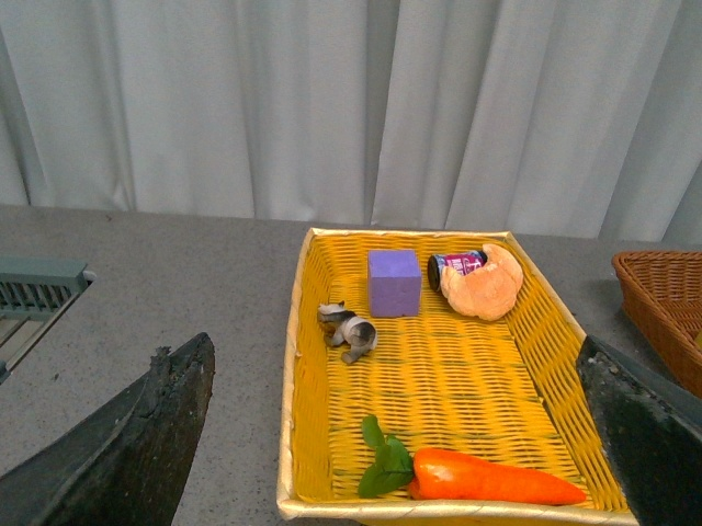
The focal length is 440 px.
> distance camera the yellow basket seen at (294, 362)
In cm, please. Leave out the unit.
37.3
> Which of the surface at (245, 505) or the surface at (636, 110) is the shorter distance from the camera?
surface at (245, 505)
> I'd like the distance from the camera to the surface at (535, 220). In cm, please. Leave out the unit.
73.6
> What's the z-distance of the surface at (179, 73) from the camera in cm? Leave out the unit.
61.5
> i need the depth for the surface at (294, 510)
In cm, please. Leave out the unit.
26.5
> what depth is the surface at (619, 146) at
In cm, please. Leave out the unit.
66.1
